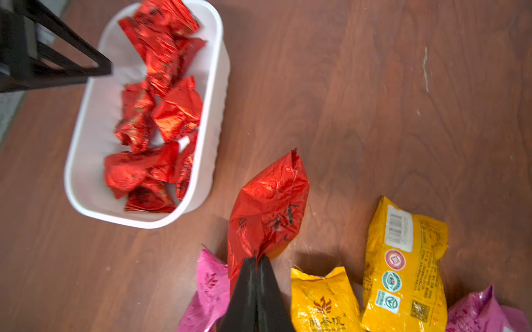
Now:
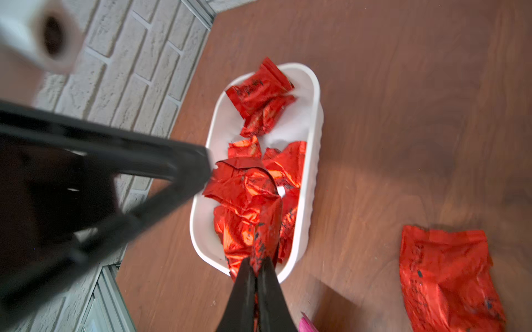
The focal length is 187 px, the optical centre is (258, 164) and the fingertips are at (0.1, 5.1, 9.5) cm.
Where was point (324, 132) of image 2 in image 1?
[230, 83]
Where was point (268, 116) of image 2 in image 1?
[170, 58]
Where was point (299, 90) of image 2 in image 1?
[205, 31]
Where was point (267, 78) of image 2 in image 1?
[167, 7]
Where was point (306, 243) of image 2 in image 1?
[209, 186]
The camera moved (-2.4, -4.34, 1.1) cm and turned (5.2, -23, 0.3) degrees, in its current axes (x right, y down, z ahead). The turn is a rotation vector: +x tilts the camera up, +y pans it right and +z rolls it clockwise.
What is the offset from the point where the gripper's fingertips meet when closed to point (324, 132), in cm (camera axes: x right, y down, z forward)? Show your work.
In image 1: (230, 83)
Lens distortion: small, but non-square pixels can throw off triangulation
Depth by eye ≈ 26.6 cm
Right of the camera ≈ 9.4 cm
Down from the camera ≈ -4.2 cm
From the fingertips = (right, down, depth) − fingertips = (9.4, -4.2, 26.6) − (0.1, 5.1, 9.5) = (9.3, -9.3, 17.1) cm
Is that point where the fingertips would close? no
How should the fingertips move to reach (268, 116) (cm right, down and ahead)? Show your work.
In image 1: (170, 58)
Lens distortion: small, but non-square pixels can throw off triangulation
Depth by eye ≈ 29.5 cm
Right of the camera ≈ 1.5 cm
Down from the camera ≈ -7.0 cm
From the fingertips = (right, down, depth) − fingertips = (1.5, -7.0, 29.5) − (0.1, 5.1, 9.5) = (1.4, -12.1, 20.0) cm
Is that point where the fingertips would close? no
